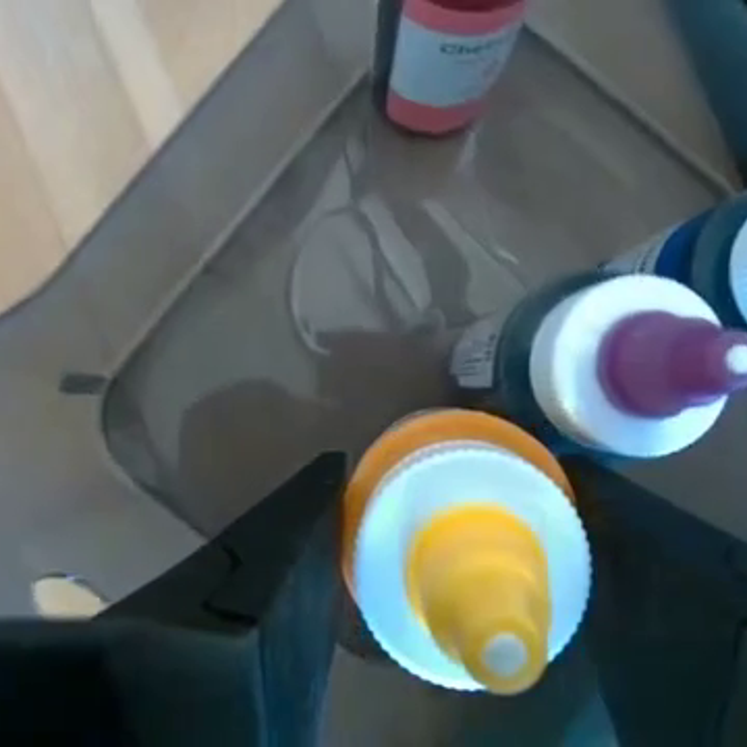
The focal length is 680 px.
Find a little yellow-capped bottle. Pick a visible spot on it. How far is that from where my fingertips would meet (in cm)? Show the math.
Where the fingertips would meet: pixel (460, 484), depth ≈ 10.9 cm
Little yellow-capped bottle: pixel (465, 540), depth ≈ 7.3 cm
Forward = object depth - fingertip depth = 7.3 - 10.9 = -3.6 cm
Right of the fingertips ≈ -0.3 cm
Down from the fingertips ≈ 0.0 cm
Straight-line distance = √(forward² + right² + down²) = √((-3.6)² + (-0.3)² + 0.0²) = 3.6 cm
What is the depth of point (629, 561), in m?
0.079
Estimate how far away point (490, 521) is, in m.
0.076
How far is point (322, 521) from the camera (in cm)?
8.1
